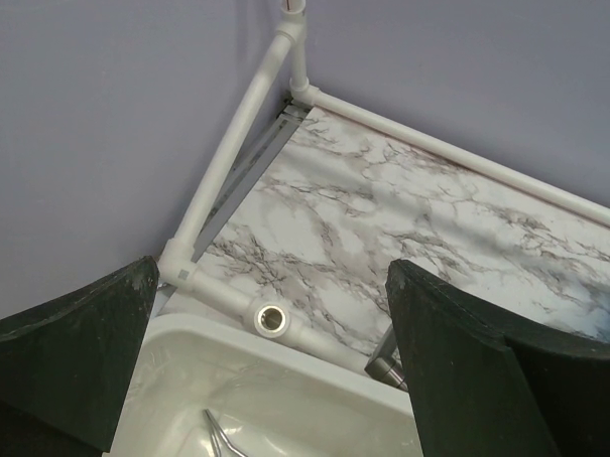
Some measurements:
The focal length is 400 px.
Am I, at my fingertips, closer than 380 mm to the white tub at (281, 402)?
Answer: Yes.
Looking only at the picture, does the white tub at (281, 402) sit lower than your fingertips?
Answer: Yes.
